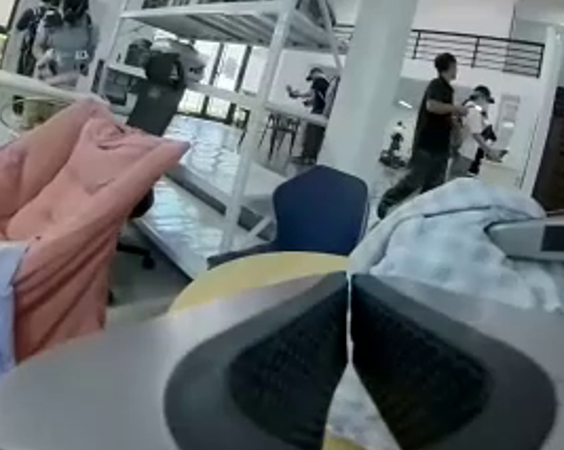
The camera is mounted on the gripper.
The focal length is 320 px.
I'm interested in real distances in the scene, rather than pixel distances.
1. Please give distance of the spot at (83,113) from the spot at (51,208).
about 34.3 centimetres
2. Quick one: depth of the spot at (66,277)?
about 67.1 centimetres
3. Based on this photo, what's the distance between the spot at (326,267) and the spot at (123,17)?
about 267.3 centimetres
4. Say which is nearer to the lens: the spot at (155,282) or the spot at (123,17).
the spot at (155,282)
